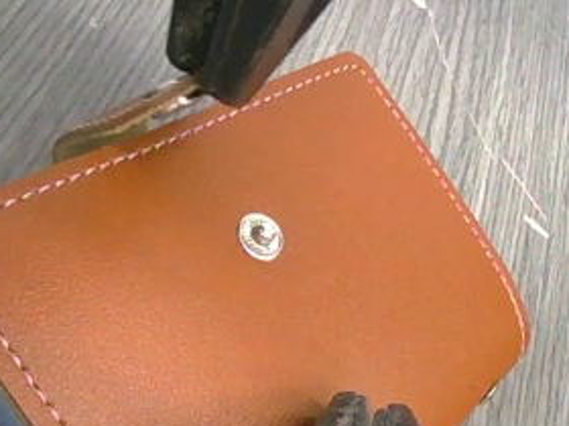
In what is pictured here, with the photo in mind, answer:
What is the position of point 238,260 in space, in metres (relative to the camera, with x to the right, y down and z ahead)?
(-0.007, 0.008, 0.149)

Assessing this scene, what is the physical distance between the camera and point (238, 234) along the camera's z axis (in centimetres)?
15.1

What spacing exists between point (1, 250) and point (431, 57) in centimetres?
16.0

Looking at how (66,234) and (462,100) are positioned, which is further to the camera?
(462,100)

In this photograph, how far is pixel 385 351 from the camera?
0.513ft

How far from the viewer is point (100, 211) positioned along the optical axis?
14.0 cm

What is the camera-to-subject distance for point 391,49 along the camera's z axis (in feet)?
0.820

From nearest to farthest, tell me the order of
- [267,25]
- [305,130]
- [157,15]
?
[267,25] → [305,130] → [157,15]

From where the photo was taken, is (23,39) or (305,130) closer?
(305,130)

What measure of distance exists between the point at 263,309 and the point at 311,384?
15 mm

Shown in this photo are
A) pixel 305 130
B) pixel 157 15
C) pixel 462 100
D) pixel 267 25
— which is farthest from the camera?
pixel 462 100

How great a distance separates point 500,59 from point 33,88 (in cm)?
14.8

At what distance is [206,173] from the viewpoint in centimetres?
15.4

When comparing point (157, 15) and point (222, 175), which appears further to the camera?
point (157, 15)

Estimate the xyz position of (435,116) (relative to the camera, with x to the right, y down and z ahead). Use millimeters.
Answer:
(42, -26, 242)

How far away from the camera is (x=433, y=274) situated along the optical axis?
0.560ft

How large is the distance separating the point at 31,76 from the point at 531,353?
0.419ft

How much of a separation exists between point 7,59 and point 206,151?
5.5 centimetres

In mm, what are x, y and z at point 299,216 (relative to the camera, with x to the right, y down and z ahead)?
(3, 1, 160)

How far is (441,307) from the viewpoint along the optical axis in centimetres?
16.8

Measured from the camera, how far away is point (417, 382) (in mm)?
157

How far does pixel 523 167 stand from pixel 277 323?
127mm

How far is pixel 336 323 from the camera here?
15.3cm
